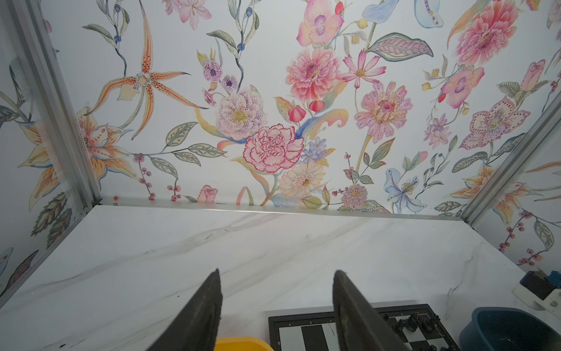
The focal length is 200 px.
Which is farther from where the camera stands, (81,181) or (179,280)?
(81,181)

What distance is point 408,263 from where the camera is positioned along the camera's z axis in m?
0.487

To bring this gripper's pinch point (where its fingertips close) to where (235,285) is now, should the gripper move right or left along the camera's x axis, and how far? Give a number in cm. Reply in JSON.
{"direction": "left", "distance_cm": 7.9}

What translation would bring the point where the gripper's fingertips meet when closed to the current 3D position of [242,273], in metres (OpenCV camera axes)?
(-0.069, 0.140, 0.297)

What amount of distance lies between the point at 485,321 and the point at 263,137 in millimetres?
555

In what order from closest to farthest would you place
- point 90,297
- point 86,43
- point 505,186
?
point 90,297 → point 86,43 → point 505,186

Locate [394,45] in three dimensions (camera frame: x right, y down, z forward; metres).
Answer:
(0.263, -0.263, 0.442)

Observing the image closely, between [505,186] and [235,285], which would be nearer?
[235,285]

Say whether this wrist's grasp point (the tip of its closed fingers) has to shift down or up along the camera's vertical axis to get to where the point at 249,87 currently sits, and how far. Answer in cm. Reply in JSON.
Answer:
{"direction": "up", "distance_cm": 22.5}

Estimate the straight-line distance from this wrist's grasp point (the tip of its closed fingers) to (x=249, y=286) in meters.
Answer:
0.322

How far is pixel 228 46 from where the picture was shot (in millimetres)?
397

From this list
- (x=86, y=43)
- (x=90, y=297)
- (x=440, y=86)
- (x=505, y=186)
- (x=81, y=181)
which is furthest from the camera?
(x=505, y=186)

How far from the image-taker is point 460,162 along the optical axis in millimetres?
627

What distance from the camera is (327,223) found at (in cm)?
55.4

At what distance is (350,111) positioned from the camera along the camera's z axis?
50.4cm

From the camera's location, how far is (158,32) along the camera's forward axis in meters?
0.369

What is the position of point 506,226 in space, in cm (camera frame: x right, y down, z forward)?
(74.0, 17.0, 63.4)

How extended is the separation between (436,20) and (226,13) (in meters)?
0.446

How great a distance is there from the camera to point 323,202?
0.630 m

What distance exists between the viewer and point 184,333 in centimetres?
6.0

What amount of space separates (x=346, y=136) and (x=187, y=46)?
1.371 ft

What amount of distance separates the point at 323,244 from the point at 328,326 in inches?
7.23

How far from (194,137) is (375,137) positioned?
481 millimetres

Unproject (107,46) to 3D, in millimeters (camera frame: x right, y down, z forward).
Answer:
(-318, -217, 366)

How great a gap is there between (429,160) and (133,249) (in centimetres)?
81.2

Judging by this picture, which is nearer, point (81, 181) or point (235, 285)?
point (235, 285)

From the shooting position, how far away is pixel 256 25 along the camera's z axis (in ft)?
1.267
